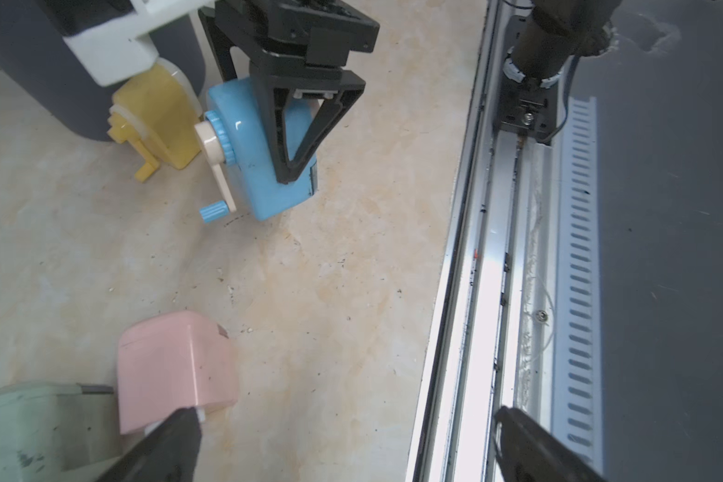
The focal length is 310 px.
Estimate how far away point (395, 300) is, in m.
0.288
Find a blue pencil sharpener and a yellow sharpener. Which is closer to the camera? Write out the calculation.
Blue pencil sharpener: pixel (253, 163), depth: about 19.9 cm
Yellow sharpener: pixel (162, 124), depth: about 29.7 cm
Compare the depths: 19.9 < 29.7
Closer: blue pencil sharpener
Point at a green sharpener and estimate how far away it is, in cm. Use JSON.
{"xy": [17, 432], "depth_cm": 17.4}
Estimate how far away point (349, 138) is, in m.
0.363
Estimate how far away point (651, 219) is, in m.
0.321
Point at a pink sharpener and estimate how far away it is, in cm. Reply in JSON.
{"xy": [176, 369], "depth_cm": 19.4}
